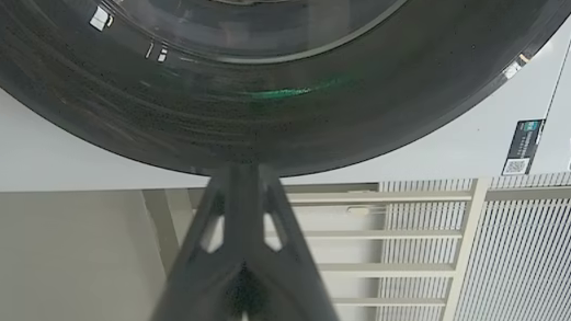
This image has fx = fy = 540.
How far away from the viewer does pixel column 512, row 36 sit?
Somewhere near 377 mm.
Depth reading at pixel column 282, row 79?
I'd estimate 455 mm.
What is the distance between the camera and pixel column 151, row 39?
The depth is 439 mm.
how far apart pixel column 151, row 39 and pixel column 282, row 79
It's about 116 mm.
